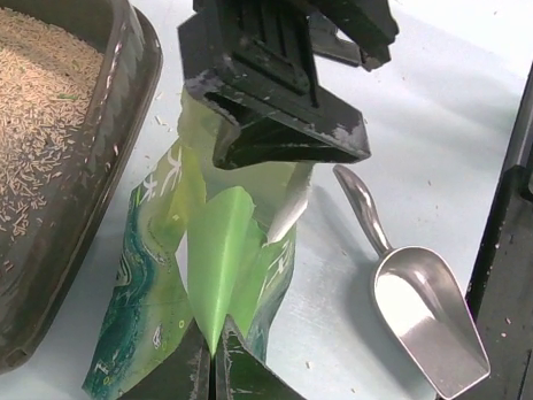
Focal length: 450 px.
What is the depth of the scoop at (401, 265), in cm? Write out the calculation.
Physical size ≈ 21.5 cm
Edges: (357, 177), (465, 391)
Apparent size = √((465 - 357)² + (391 - 177)²) = 240 px
Depth = focal length · physical size / apparent size = 450 · 21.5 / 240 = 40.3 cm
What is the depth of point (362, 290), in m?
0.437
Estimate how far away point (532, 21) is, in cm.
52.7
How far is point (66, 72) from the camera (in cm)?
44.4
